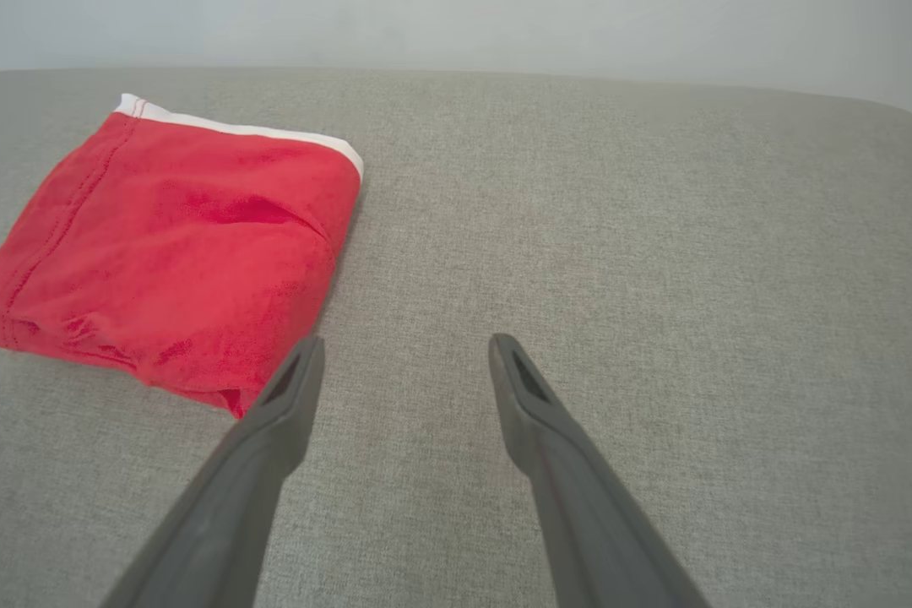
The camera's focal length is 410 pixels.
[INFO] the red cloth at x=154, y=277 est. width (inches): 6
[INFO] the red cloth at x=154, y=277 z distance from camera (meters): 0.18
